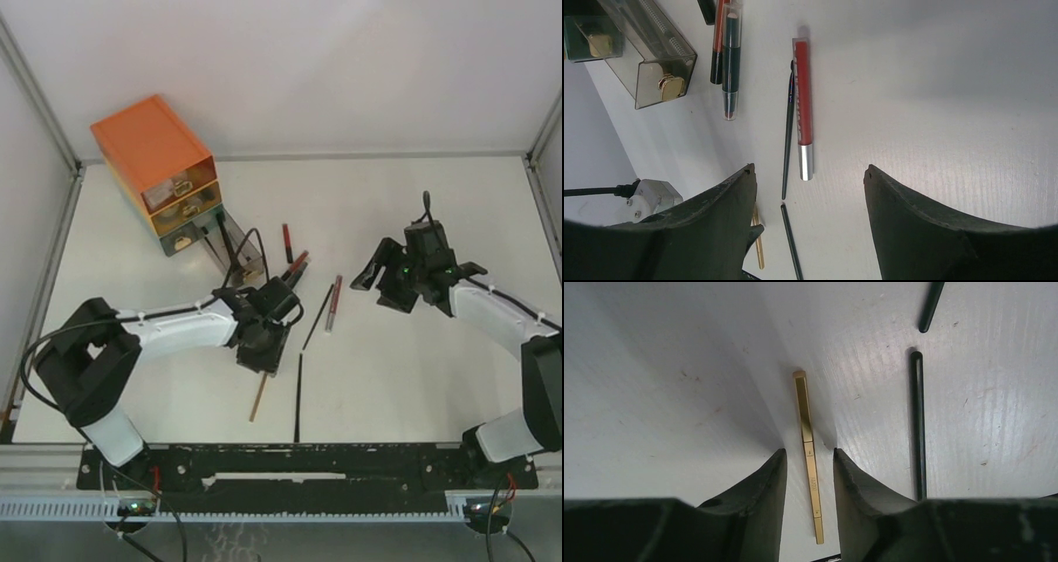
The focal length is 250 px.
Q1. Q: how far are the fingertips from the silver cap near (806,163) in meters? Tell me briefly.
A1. My estimate: 0.095 m.

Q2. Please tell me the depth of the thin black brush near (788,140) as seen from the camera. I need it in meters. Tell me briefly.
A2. I'd estimate 0.257 m.

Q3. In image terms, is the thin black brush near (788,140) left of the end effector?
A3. Yes.

